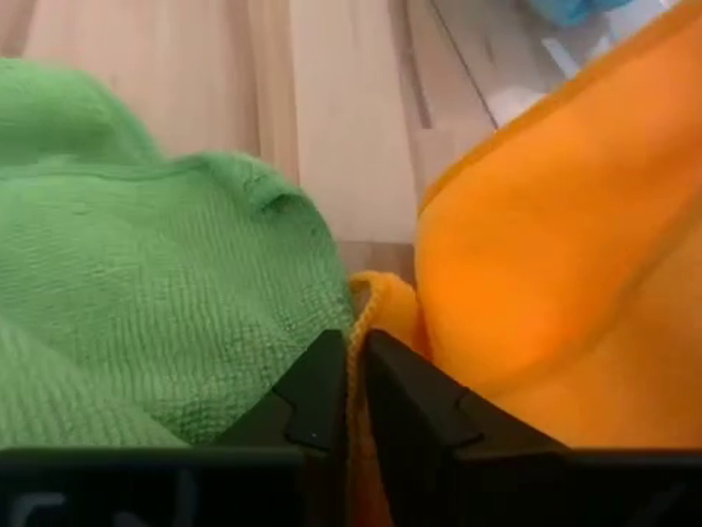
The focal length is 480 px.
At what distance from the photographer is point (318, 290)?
0.12m

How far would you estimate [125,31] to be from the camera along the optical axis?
0.17 m

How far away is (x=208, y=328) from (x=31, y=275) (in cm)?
4.7

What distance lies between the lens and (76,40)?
15.8cm

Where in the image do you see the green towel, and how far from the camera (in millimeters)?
(72, 278), 115 millimeters

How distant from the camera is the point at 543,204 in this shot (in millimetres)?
131

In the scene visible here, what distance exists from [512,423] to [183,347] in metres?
0.08

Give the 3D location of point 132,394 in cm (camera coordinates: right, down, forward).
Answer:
(-5.1, 3.1, 10.7)

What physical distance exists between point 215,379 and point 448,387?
0.193 feet

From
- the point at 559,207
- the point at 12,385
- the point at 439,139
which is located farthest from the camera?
the point at 439,139

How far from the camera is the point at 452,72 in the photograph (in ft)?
0.67

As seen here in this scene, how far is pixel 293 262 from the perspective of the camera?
0.13 meters

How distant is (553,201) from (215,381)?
0.10m

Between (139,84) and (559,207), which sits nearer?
(559,207)

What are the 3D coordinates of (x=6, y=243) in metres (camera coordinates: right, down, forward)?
(-0.088, -0.005, 0.115)

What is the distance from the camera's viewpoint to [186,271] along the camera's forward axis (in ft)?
0.40

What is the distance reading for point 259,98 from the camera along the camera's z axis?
16.9cm

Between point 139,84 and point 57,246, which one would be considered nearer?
point 57,246
